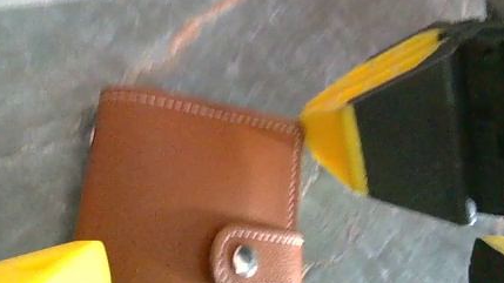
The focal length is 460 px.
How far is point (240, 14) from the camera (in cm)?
21.5
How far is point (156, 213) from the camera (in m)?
0.14
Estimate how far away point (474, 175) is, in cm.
15.0
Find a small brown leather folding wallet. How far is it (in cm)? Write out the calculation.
Location: (190, 190)
Edges: (76, 230), (295, 230)
Span in pixels = 295 − 76 = 219 px
Physical span ≈ 7.1 cm
Distance = focal length × physical span / span in pixels = 460 × 7.1 / 219 = 14.9 cm
